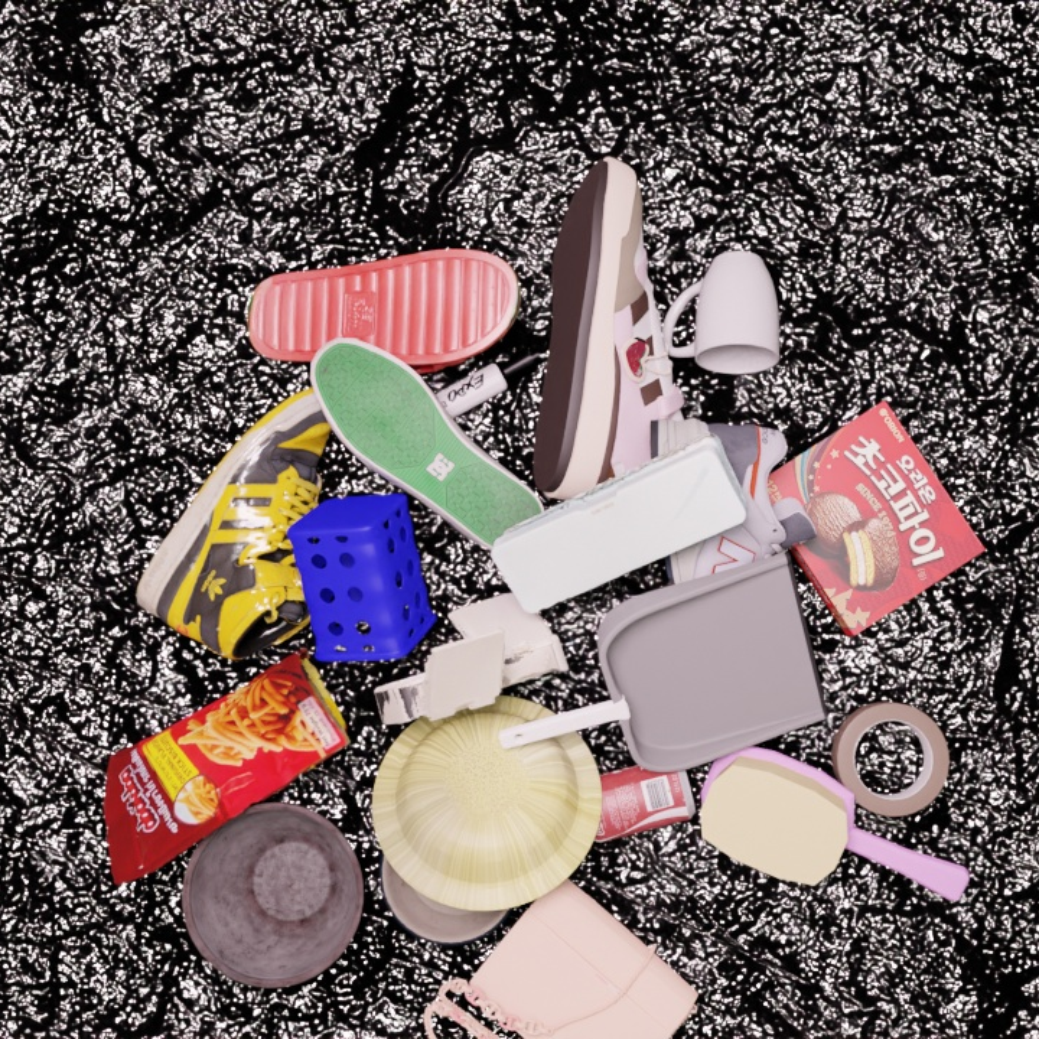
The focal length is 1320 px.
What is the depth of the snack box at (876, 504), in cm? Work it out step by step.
Edges: (813, 445), (914, 597)
Physical size parallel to the image plane ≈ 15.7 cm
Size in the image = √((914 − 813)² + (597 − 445)²) = 182 px
Depth = focal length × physical size / size in the image = 1320 × 15.7 / 182 = 113.9 cm
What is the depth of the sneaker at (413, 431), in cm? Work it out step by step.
Edges: (321, 349), (504, 532)
Physical size parallel to the image plane ≈ 21.8 cm
Size in the image = √((504 − 321)² + (532 − 349)²) = 259 px
Depth = focal length × physical size / size in the image = 1320 × 21.8 / 259 = 111.1 cm
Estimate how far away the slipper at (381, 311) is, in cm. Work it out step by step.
Edges: (249, 339), (517, 297)
Physical size parallel to the image plane ≈ 23.3 cm
Size in the image = √((517 − 249)² + (339 − 297)²) = 271 px
Depth = focal length × physical size / size in the image = 1320 × 23.3 / 271 = 113.5 cm
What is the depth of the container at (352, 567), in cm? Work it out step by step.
Edges: (343, 497), (381, 661)
Physical size parallel to the image plane ≈ 13.8 cm
Size in the image = √((381 − 343)² + (661 − 497)²) = 168 px
Depth = focal length × physical size / size in the image = 1320 × 13.8 / 168 = 108.4 cm
